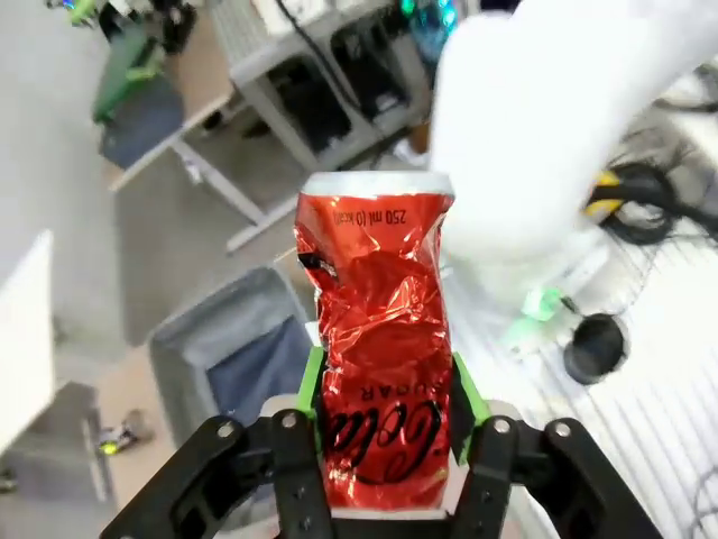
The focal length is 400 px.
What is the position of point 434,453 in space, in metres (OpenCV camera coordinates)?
(0.022, 0.052, 0.121)

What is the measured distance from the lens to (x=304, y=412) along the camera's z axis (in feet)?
0.356

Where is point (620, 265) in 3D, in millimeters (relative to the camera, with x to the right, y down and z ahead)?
(331, -32, 457)

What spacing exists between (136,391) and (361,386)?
29.79 inches

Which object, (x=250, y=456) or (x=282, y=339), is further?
(x=282, y=339)

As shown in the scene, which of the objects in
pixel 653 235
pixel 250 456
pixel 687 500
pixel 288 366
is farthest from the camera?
pixel 288 366

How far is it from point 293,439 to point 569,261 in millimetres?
465

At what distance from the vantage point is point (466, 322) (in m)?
0.510

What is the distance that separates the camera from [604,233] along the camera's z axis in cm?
48.1

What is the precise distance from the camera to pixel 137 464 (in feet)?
2.059

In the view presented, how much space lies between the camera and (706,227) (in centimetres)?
41.7

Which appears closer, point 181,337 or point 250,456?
point 250,456

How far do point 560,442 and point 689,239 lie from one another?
20.57 inches

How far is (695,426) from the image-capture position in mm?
345

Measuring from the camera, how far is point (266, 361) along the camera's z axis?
60.3 cm

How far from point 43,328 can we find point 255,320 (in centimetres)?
80.3

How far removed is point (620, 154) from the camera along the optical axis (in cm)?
52.3

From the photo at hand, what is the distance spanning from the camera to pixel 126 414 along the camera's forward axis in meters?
0.681

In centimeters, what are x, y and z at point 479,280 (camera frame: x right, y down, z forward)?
(14.8, -1.3, 51.8)

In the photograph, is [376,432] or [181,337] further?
[181,337]

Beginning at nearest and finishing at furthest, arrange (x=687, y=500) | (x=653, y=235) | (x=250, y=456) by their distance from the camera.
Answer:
(x=250, y=456) < (x=687, y=500) < (x=653, y=235)

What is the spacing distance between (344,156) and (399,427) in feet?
5.680

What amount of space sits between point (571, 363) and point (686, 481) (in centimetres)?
21.3
